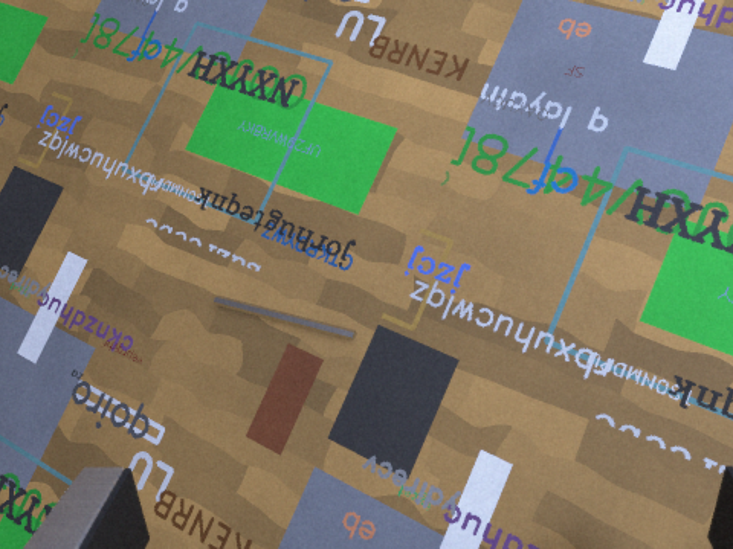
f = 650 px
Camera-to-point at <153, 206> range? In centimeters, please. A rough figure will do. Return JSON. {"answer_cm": 23}
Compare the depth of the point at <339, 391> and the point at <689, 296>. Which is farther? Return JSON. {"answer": "point at <339, 391>"}
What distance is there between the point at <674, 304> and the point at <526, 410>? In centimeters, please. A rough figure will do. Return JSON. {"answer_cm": 5}
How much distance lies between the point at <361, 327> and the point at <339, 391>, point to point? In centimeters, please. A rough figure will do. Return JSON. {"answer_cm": 2}
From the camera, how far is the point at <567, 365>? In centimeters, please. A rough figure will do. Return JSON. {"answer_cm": 17}
